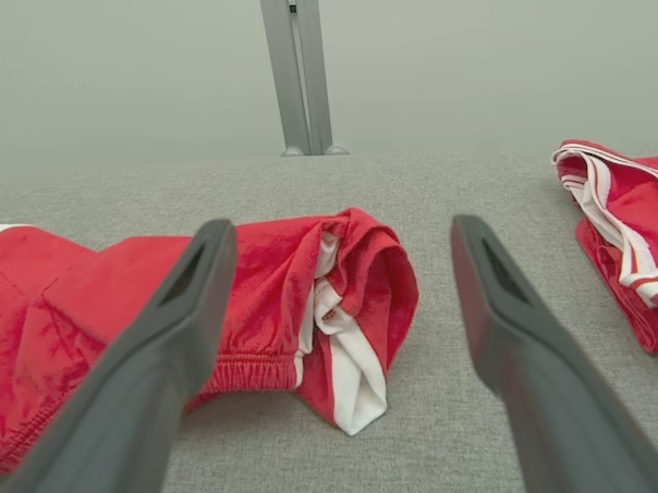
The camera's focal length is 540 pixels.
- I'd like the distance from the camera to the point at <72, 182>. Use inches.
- About 20.0 in.
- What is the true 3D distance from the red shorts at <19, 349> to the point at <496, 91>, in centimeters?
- About 66.3 cm.
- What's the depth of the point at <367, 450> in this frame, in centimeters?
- About 24.8 cm.
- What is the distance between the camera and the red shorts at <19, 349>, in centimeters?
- About 25.1 cm.
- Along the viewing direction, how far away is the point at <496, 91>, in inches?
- About 28.8 in.
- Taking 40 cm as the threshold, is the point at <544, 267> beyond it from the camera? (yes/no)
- No.
